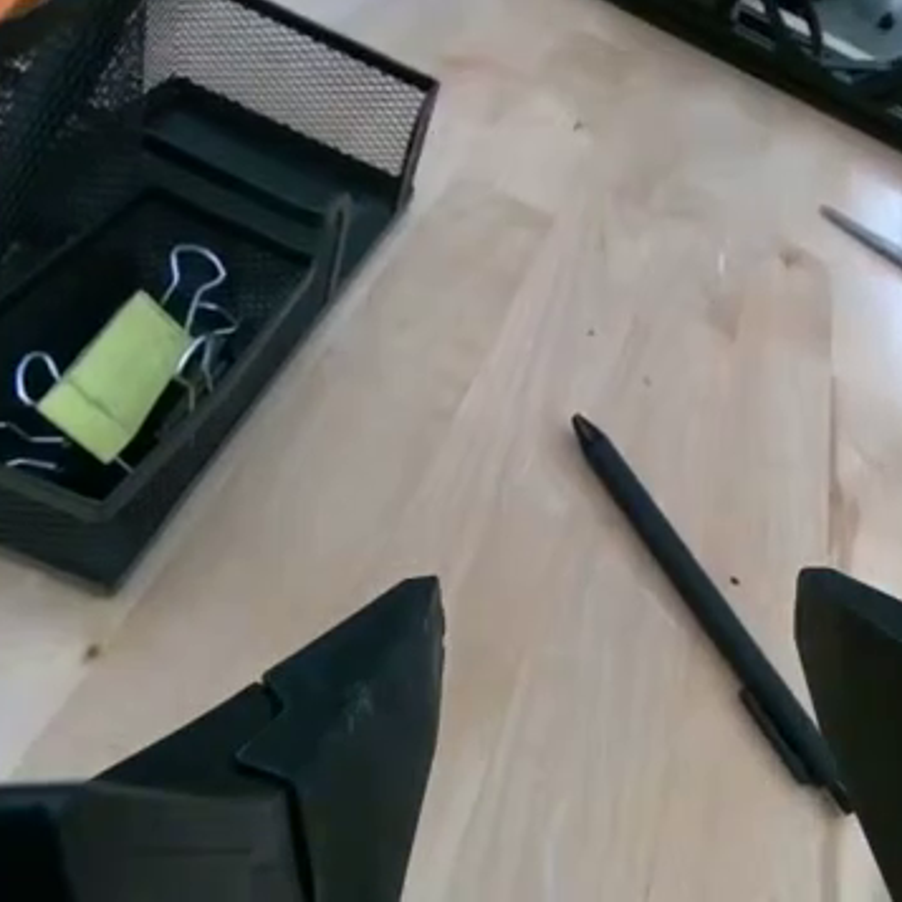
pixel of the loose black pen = (701, 602)
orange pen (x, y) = not in view
